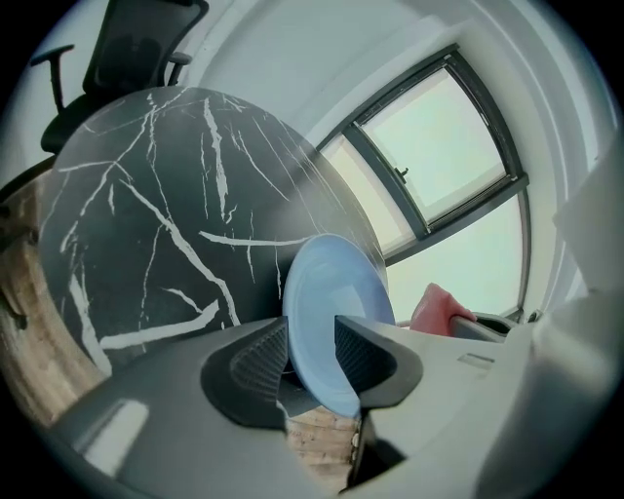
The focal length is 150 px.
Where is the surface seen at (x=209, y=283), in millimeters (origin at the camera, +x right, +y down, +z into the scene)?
(-88, 32, 111)

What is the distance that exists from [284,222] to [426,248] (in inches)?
41.38

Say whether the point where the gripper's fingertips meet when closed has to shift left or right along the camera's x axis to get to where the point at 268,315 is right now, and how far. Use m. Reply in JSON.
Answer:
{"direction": "left", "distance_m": 0.050}

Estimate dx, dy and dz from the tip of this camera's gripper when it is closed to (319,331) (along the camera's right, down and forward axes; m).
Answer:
(0.003, 0.051, 0.056)

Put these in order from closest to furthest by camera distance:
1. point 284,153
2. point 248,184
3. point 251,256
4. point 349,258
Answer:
point 251,256
point 248,184
point 349,258
point 284,153

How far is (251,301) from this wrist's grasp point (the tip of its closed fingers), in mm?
68

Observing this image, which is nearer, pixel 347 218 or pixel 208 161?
pixel 208 161

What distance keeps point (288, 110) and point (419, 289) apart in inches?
61.57

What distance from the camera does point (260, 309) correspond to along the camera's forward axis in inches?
5.25

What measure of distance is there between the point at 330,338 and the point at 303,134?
0.72 meters

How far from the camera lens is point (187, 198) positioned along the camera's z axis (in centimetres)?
12.6

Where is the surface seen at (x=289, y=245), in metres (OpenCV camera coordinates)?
(-0.030, -0.002, 0.203)

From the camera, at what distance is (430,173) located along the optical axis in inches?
28.20

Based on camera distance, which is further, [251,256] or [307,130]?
[307,130]

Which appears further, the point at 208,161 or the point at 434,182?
the point at 434,182

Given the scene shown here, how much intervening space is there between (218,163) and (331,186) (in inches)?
14.24

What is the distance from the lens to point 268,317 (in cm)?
13.5

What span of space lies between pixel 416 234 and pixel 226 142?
1.12 m

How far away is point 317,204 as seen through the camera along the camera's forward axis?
324 millimetres

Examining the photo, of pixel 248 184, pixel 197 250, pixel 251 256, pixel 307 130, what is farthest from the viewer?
pixel 307 130

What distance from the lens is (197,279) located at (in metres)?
0.10

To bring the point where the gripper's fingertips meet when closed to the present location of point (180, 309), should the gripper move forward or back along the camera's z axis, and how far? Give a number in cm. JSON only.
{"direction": "back", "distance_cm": 2.4}

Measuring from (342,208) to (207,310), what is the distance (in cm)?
41.4

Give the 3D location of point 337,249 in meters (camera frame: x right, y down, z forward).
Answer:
(0.045, 0.005, 0.237)

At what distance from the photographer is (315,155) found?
523 millimetres

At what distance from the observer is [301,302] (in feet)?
0.55

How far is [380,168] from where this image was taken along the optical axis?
765 millimetres
